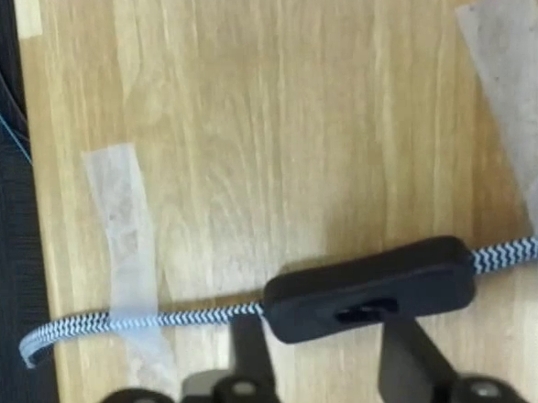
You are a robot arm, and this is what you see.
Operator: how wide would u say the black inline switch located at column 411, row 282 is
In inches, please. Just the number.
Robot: 0.7
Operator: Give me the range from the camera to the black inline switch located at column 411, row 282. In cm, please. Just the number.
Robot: 17.6
